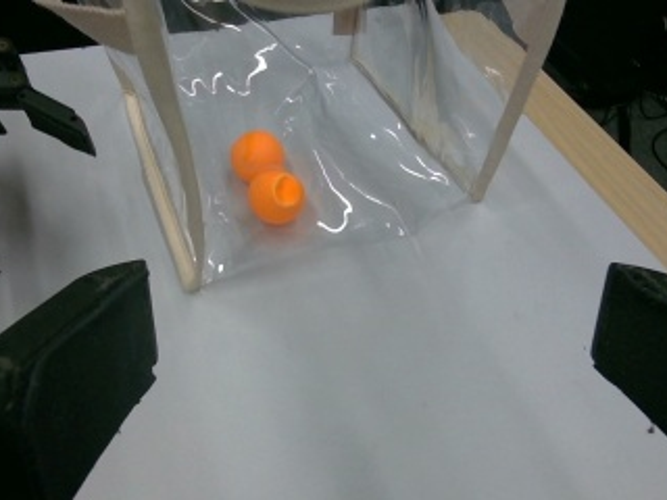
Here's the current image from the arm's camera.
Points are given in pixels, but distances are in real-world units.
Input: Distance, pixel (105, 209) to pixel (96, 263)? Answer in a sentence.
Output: A straight line from pixel (105, 209) to pixel (96, 263) would be 4.5 centimeters long.
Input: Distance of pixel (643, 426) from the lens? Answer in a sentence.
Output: Relative to the camera, pixel (643, 426) sits at a depth of 28.2 centimeters.
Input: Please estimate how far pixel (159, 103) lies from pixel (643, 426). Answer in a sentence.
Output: The direct distance between pixel (159, 103) and pixel (643, 426) works out to 32.9 centimeters.
